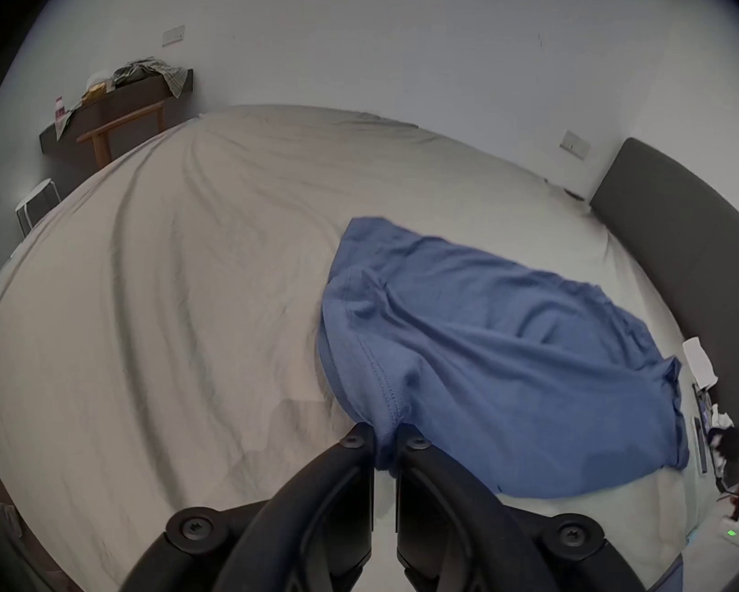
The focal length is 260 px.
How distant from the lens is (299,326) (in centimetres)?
23.8

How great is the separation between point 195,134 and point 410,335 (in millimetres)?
920

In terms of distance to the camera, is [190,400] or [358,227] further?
[358,227]

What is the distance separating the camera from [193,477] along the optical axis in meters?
0.131

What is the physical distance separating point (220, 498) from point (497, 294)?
365mm

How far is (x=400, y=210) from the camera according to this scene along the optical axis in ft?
1.381

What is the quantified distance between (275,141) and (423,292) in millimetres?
588

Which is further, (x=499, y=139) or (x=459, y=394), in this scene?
(x=499, y=139)

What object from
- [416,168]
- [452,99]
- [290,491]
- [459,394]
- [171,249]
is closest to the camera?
[290,491]

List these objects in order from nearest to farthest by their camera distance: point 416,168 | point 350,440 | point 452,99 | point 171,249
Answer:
point 350,440, point 171,249, point 416,168, point 452,99

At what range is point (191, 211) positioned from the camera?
0.333 metres

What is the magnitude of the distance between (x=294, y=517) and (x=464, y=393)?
0.189 meters

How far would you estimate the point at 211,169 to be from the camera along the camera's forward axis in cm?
43.7

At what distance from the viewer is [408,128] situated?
38.27 inches

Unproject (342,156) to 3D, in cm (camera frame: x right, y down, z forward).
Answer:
(-6.9, -33.3, 56.2)

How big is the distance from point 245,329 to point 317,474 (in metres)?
0.190

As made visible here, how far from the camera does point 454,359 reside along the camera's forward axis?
0.757ft

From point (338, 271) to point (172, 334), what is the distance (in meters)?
0.189

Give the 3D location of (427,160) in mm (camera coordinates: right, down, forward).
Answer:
(161, -392, 669)

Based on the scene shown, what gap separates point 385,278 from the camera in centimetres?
29.3

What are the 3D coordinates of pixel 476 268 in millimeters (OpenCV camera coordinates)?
(149, -39, 340)

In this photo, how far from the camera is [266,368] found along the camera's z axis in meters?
0.203

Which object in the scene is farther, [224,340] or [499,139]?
[499,139]
